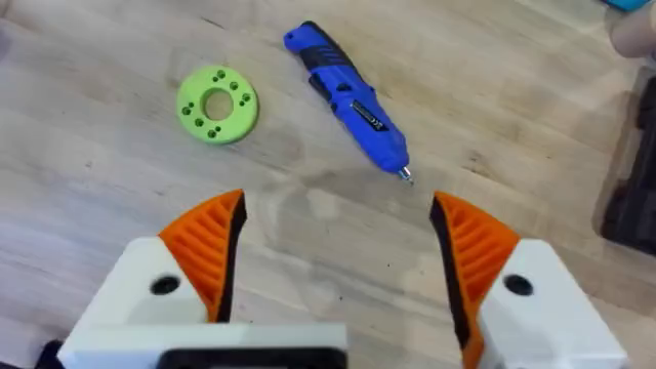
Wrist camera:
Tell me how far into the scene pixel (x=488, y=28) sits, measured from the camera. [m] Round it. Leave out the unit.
0.47
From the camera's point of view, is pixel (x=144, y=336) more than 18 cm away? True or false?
False
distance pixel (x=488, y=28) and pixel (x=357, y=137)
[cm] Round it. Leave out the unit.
22
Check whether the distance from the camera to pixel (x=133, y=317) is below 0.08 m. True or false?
False
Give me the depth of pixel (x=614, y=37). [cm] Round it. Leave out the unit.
48
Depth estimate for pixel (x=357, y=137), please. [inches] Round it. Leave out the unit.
17
